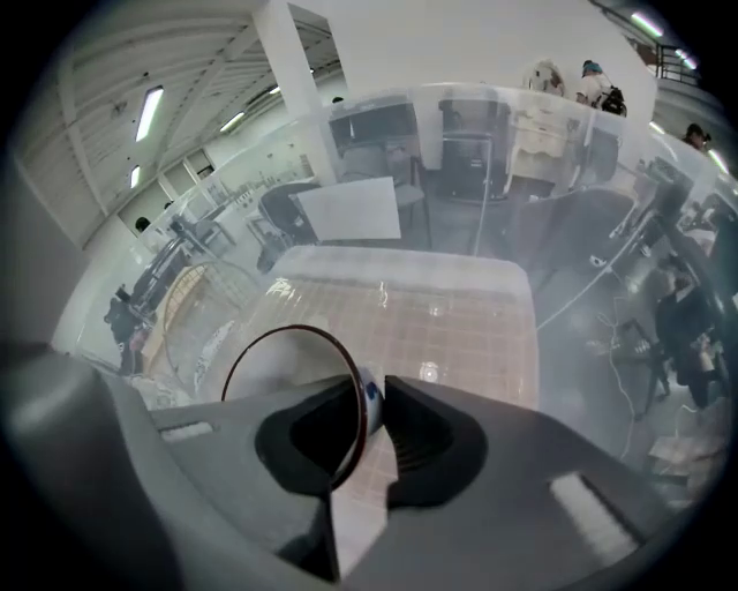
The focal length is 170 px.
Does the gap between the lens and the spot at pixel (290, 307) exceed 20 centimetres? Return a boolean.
True

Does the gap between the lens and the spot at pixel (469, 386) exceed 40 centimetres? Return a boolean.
False

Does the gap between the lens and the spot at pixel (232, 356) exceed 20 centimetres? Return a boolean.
True

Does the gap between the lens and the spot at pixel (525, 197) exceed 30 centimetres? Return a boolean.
False

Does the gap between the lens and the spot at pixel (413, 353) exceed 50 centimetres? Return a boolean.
False

